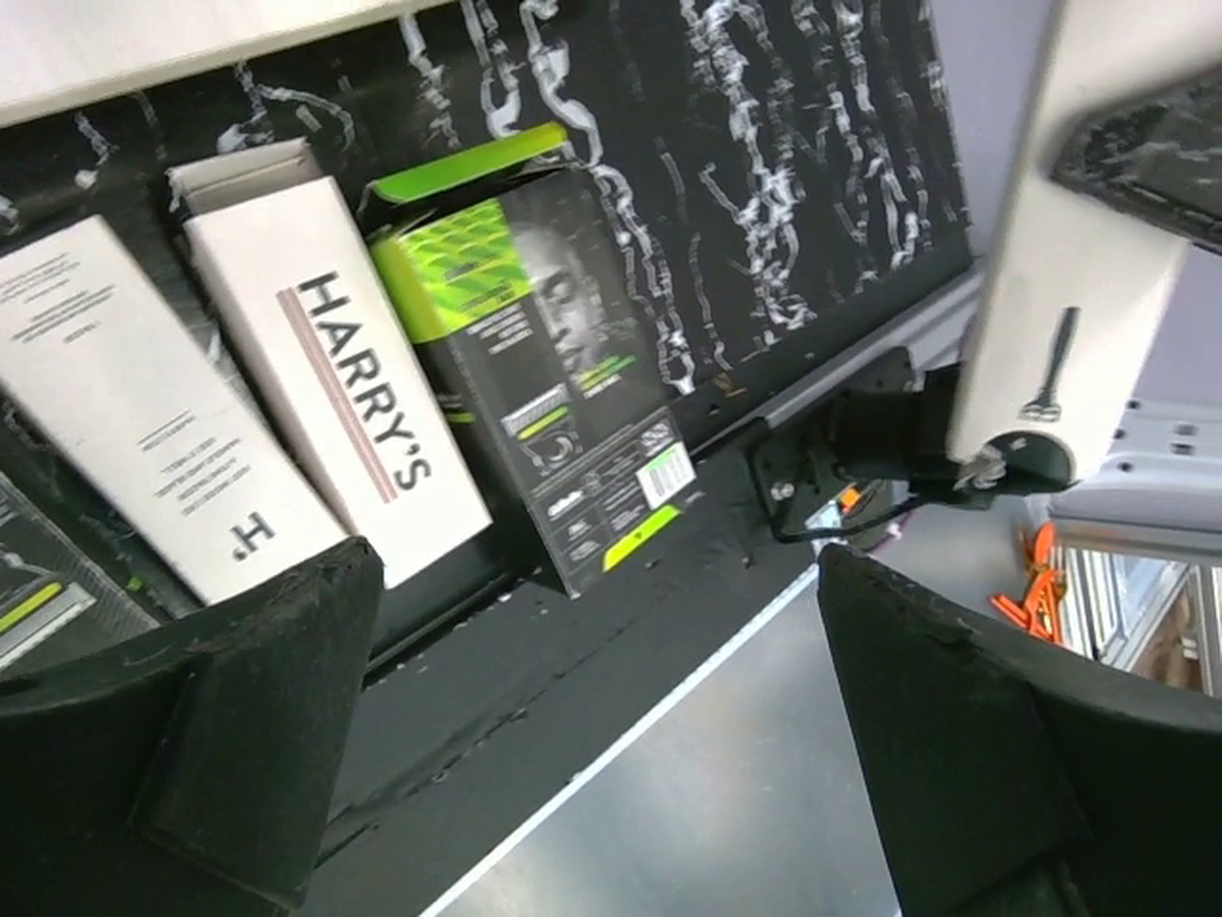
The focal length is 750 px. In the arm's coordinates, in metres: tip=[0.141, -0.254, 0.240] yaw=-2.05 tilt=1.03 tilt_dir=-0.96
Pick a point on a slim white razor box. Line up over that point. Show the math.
Slim white razor box: pixel (100, 362)
Spot straight below the gripper: (317, 506)
Gap right in the picture: about -0.074 m
Gap up in the picture: about 0.052 m
Picture right, in the arm's axes = (cos(yaw), sin(yaw)) = (cos(-2.05), sin(-2.05)) = (-0.461, -0.887)
Picture up, in the arm's axes = (-sin(yaw), cos(yaw)) = (0.887, -0.461)
Move = gap right * picture right + gap up * picture up = -0.074 * (-0.461, -0.887) + 0.052 * (0.887, -0.461) = (0.080, 0.042) m
Target = tip + move = (0.141, -0.254) + (0.080, 0.042) = (0.221, -0.212) m
Length of the move = sqrt(0.080^2 + 0.042^2) = 0.090 m
Lined up already (within 0.02 m)? 0.090 >= 0.02, so no
